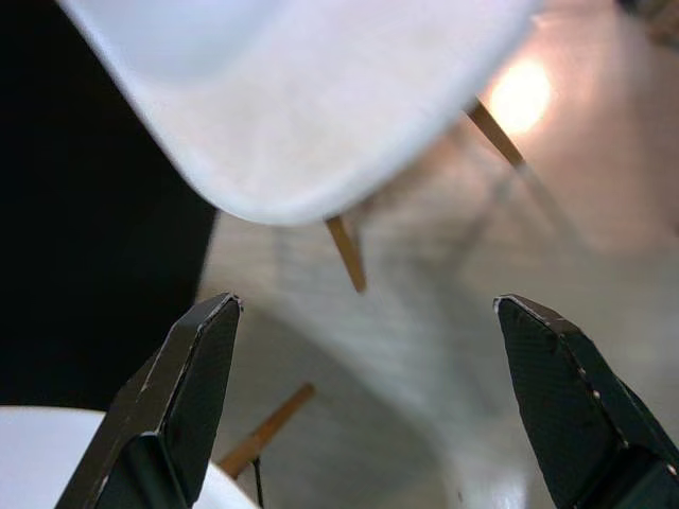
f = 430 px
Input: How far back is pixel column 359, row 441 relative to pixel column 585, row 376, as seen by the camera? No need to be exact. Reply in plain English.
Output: Relative to pixel column 585, row 376, pixel column 359, row 441 is further back by 72 centimeters.
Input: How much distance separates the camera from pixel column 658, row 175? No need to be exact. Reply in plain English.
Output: The distance between the lens and pixel column 658, row 175 is 79 centimeters.
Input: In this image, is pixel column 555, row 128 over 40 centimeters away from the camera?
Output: yep
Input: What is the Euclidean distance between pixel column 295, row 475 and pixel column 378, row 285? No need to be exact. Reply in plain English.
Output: As the crow flies, pixel column 295, row 475 to pixel column 378, row 285 is 39 centimeters.
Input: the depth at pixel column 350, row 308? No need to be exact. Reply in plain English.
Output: The estimated depth of pixel column 350, row 308 from the camera is 86 centimeters.
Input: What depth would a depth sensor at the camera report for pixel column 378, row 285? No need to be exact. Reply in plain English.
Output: Measured from the camera, pixel column 378, row 285 is 86 centimeters away.
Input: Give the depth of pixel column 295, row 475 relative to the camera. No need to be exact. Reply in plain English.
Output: The camera is separated from pixel column 295, row 475 by 81 centimeters.
